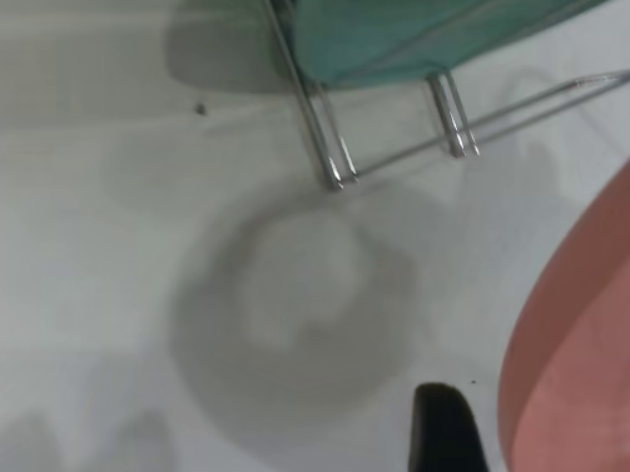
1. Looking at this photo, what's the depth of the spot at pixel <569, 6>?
Roughly 0.313 m.
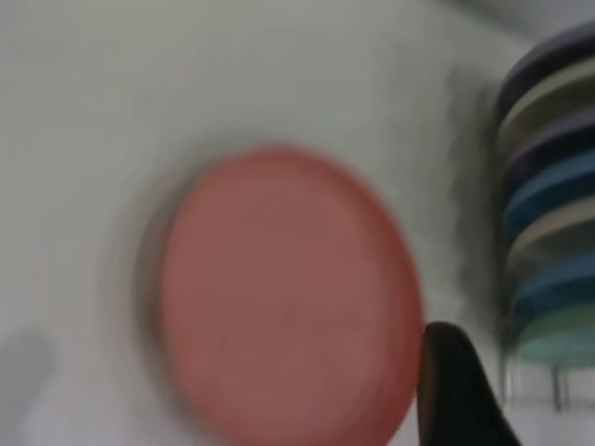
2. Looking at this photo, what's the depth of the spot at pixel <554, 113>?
Roughly 0.498 m.
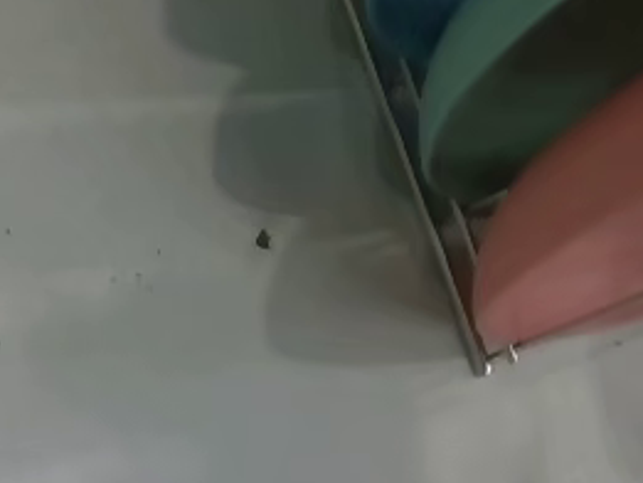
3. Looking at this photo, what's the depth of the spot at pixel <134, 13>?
Roughly 0.347 m.
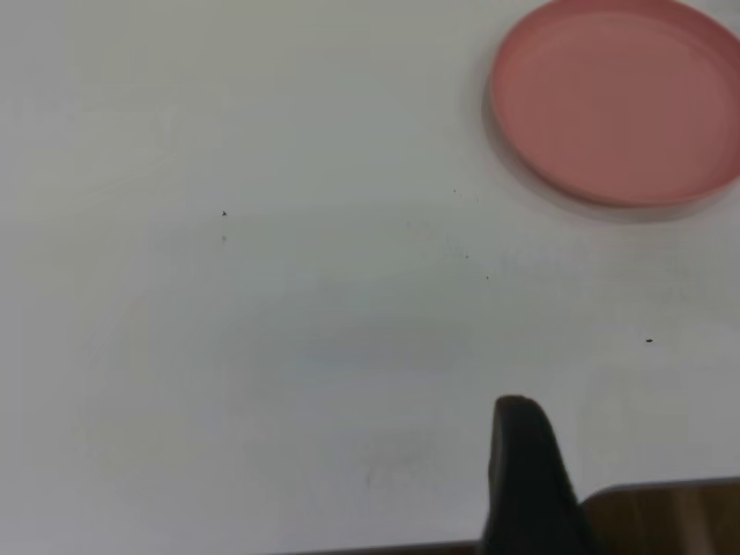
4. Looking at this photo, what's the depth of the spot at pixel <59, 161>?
Roughly 0.437 m.
